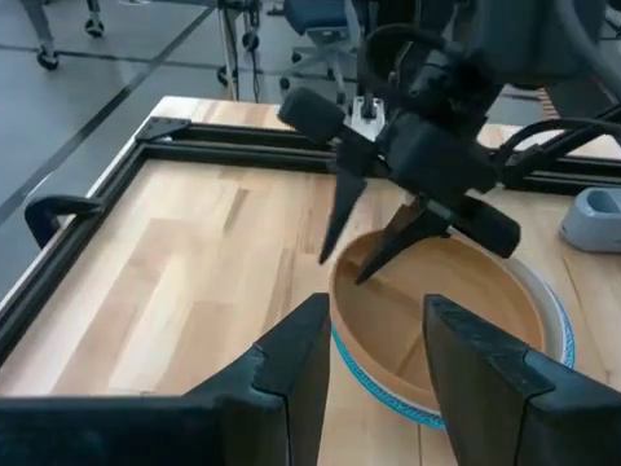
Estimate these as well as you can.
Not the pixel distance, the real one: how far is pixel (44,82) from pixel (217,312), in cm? 278.3 cm
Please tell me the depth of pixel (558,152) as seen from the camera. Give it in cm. 51.1 cm
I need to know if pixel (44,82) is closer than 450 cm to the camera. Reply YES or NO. YES
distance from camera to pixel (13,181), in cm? 191.1 cm
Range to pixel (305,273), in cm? 44.8 cm
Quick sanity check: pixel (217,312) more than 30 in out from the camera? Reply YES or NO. NO
